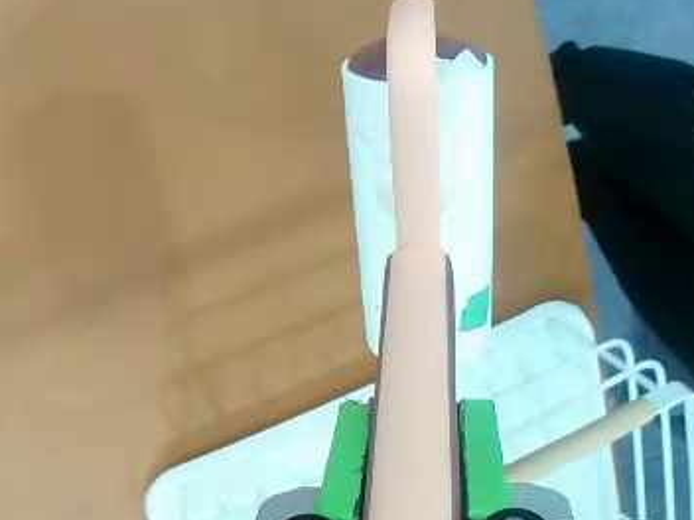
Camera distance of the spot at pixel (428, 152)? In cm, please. 16.6 cm
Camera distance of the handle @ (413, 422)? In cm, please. 12.5 cm
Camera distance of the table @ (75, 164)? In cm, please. 35.6 cm
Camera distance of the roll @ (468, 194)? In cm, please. 19.2 cm
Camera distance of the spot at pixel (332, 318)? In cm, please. 42.5 cm
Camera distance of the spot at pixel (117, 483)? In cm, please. 42.4 cm
